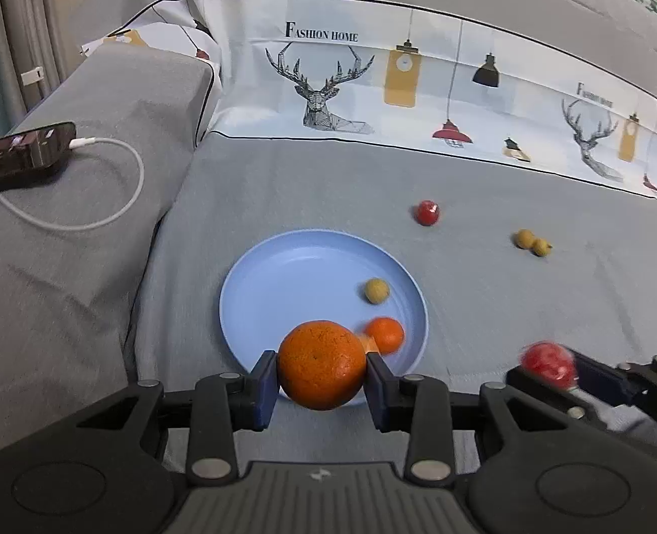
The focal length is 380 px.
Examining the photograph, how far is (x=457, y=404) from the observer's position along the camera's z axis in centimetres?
9.3

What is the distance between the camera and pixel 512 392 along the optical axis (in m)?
0.089

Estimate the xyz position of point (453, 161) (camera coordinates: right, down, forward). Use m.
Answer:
(0.211, -0.178, 0.592)

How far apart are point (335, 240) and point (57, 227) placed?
0.923 feet

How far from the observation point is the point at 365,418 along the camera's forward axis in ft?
1.002

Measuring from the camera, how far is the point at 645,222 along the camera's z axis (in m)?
0.577

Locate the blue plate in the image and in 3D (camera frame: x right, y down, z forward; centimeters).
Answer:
(282, 281), at (-4.7, 1.5, 38.1)

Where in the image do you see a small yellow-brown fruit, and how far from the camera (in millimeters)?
(377, 290), 373 millimeters

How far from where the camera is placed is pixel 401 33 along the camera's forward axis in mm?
564

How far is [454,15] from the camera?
0.540 m

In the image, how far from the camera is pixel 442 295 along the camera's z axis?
41.0 cm

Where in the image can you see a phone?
(2,156)

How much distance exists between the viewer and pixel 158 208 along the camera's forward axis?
347mm

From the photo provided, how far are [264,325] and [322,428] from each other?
11.0 cm

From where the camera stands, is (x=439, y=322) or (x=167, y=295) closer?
(x=167, y=295)

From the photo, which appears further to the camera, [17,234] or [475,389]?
[475,389]

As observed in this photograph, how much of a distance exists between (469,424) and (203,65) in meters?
0.510

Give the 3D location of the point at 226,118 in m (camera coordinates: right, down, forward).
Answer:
(-0.176, -0.256, 0.596)

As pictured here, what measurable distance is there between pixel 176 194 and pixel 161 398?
14.93 inches

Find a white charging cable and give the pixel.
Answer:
(82, 228)
